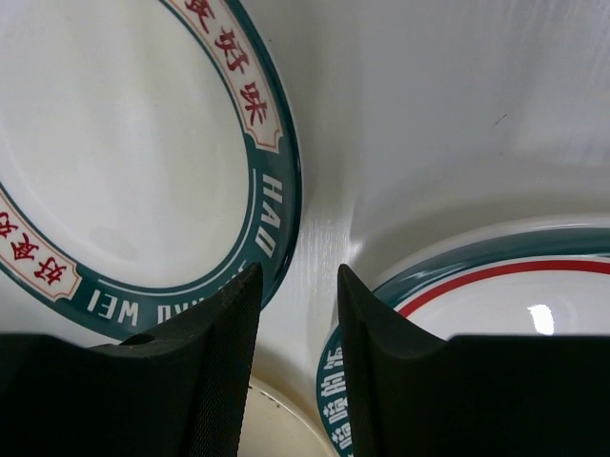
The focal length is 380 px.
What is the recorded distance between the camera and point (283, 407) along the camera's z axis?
0.717 feet

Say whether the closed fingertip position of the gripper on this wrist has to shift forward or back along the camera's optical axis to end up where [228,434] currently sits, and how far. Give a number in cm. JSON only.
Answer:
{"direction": "back", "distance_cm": 5.2}

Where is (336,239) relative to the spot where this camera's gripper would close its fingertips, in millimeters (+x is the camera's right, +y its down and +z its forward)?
(16, -13, 11)

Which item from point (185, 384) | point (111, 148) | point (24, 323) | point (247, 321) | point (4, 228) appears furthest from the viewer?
point (24, 323)

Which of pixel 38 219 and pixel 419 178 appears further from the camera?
pixel 38 219

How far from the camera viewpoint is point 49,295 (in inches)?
8.22

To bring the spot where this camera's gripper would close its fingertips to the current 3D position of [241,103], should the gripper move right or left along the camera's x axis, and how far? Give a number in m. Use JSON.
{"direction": "left", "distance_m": 0.021}

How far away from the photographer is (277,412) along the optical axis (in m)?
0.222

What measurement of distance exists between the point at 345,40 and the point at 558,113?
73 millimetres

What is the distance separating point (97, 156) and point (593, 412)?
0.197 meters

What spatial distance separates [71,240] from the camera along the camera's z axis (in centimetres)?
20.4

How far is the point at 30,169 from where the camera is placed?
19.2 centimetres

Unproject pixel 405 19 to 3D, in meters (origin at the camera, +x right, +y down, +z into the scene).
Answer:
(0.029, -0.066, 0.118)

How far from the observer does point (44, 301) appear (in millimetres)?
209

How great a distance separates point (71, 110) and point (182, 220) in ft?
0.229

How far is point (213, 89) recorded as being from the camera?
14.4 cm

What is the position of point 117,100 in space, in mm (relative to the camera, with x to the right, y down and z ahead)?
(-84, -54, 159)

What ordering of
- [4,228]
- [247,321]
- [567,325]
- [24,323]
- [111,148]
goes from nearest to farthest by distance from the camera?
[247,321] → [567,325] → [111,148] → [4,228] → [24,323]

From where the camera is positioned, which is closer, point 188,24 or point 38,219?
point 188,24

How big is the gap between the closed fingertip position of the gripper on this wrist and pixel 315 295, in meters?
0.032

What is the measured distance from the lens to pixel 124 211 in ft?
0.607

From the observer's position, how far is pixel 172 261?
190mm

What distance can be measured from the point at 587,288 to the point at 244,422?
204 mm

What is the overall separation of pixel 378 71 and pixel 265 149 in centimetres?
4.9

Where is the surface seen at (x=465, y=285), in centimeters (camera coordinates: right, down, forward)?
(5.9, 2.3, 14.6)

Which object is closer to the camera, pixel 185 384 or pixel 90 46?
pixel 185 384

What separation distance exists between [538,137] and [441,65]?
40 mm
